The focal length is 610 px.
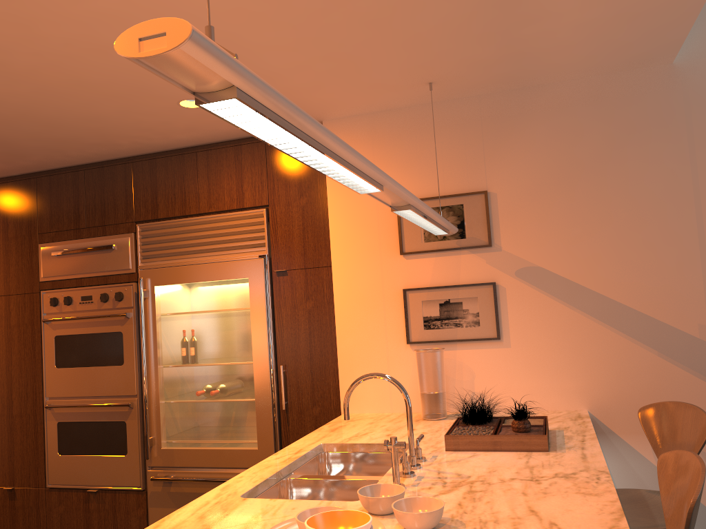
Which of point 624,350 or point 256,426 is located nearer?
point 624,350

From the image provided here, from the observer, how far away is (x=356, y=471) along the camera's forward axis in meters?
2.63

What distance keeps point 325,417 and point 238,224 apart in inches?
49.7

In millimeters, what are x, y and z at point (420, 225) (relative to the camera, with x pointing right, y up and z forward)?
(290, 167, 2614)

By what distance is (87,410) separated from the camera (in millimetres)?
3970

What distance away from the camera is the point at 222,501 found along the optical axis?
193cm

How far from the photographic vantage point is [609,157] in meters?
3.07

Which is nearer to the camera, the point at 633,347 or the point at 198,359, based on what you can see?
the point at 633,347

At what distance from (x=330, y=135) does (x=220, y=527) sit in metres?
1.13

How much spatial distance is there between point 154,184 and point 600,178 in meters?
2.65

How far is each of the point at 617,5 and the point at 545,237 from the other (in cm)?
116

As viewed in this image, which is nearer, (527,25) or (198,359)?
(527,25)

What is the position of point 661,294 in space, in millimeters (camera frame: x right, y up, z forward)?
(1495, -145, 2963)

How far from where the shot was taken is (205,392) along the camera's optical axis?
3731mm

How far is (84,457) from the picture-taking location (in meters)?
3.96

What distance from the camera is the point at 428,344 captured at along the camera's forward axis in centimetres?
329

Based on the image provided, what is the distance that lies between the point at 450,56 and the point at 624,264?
4.37 feet

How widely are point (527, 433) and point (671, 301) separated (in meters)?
1.15

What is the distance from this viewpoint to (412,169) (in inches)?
133

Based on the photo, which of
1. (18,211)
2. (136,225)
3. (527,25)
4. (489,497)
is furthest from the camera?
(18,211)

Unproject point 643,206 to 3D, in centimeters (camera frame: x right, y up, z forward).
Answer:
(143, 29, 301)

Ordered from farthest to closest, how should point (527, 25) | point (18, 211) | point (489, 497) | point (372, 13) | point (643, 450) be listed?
point (18, 211)
point (643, 450)
point (527, 25)
point (372, 13)
point (489, 497)

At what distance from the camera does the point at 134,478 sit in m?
3.84
